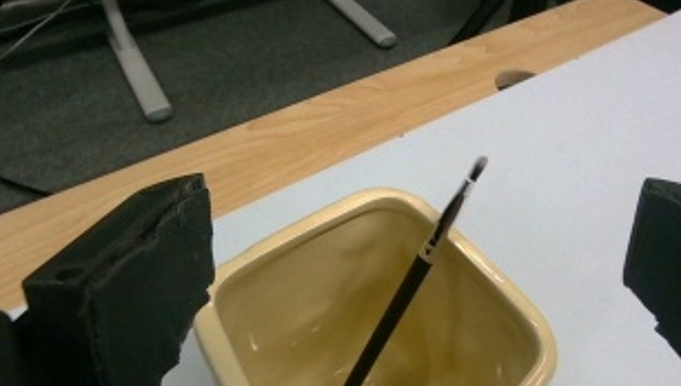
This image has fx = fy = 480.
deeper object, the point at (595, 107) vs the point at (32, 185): the point at (32, 185)
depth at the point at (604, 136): 34.6 centimetres
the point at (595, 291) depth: 26.1 centimetres
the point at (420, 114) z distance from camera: 39.8 centimetres
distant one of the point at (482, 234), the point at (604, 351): the point at (482, 234)
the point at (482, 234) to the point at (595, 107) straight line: 17.0 centimetres
